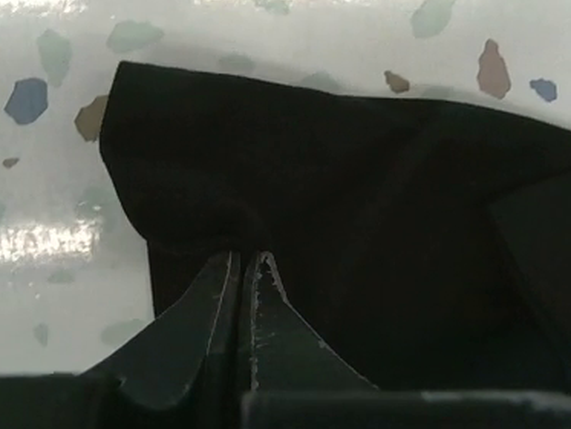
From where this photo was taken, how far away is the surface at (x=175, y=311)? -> about 4.0 inches
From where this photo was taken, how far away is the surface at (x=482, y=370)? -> about 9.4 inches
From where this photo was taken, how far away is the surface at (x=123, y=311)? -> about 8.2 inches
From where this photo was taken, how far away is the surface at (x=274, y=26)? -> about 7.5 inches
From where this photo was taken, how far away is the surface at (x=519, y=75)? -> about 8.2 inches
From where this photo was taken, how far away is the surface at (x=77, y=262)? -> about 7.9 inches
